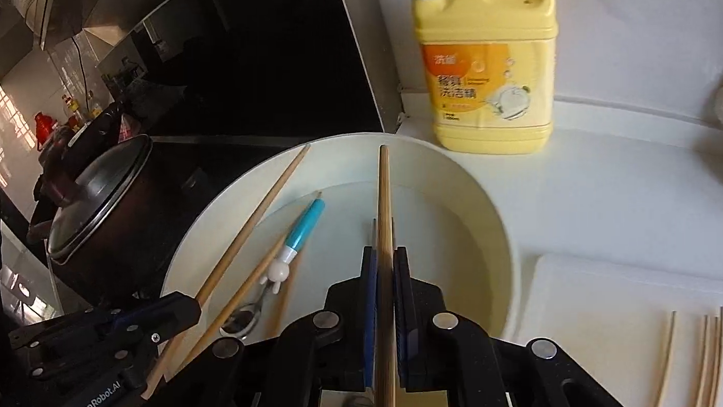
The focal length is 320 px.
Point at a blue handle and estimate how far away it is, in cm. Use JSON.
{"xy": [307, 221], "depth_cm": 28.6}
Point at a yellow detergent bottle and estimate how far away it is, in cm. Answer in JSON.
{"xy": [488, 44], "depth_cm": 25.2}
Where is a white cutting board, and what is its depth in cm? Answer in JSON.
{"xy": [607, 314], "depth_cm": 18.3}
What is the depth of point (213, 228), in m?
0.287
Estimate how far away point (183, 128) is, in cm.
60.3
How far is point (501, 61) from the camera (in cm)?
26.0
